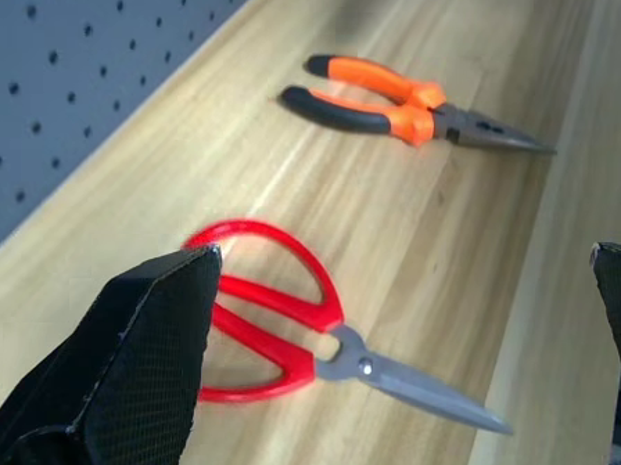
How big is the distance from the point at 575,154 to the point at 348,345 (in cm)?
18.2

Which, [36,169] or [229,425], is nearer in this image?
[229,425]

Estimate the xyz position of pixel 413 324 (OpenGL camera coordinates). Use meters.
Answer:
(0.047, -0.042, -0.248)

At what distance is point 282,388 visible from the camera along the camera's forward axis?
228 mm

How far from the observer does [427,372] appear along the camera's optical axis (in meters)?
0.24

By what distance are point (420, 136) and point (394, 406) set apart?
0.495ft

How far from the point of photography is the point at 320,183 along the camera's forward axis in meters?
0.29

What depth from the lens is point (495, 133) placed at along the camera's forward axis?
0.30 m

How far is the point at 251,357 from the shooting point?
0.24m

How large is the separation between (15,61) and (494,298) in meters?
0.24

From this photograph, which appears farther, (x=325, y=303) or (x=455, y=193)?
(x=455, y=193)

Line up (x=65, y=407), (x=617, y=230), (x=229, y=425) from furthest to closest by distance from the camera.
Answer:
(x=617, y=230) → (x=229, y=425) → (x=65, y=407)

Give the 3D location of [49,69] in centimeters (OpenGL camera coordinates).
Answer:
(-12.1, 7.6, -26.0)

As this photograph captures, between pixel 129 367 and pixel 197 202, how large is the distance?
222 millimetres

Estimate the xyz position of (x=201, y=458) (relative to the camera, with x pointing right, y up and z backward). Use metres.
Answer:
(-0.042, -0.088, -0.217)

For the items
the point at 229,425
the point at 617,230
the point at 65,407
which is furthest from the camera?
the point at 617,230

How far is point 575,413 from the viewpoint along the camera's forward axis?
0.23 meters

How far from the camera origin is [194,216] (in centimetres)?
28.2

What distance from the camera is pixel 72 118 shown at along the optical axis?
285 mm

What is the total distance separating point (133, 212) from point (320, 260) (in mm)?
98

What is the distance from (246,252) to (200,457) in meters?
0.10

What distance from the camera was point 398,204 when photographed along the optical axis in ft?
0.94

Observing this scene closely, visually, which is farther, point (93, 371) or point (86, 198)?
point (86, 198)
